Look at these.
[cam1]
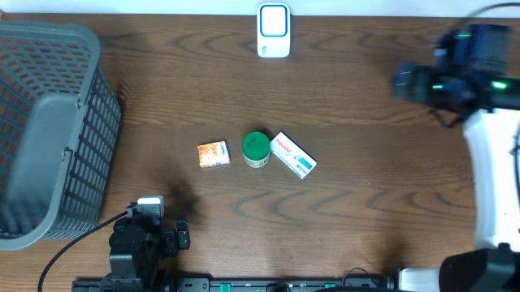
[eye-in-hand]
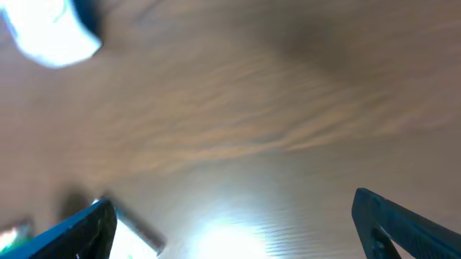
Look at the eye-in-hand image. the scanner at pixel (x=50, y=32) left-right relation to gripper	left
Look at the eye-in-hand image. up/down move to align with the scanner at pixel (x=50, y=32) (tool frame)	up by 59 mm
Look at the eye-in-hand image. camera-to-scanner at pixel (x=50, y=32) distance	329 mm
